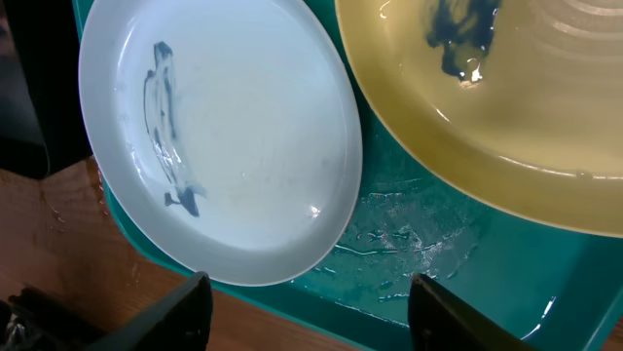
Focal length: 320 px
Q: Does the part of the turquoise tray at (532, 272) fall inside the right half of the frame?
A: yes
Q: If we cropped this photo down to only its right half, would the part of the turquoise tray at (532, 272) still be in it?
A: yes
